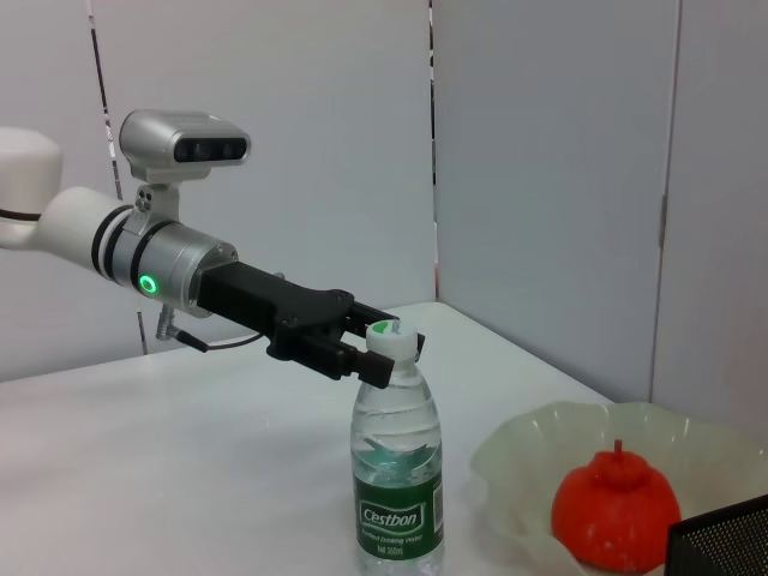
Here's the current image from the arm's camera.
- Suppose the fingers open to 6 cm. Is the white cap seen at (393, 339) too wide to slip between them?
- no
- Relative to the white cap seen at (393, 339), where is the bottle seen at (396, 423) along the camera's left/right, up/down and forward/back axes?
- 0.2 cm right, 5.2 cm down, 0.9 cm forward
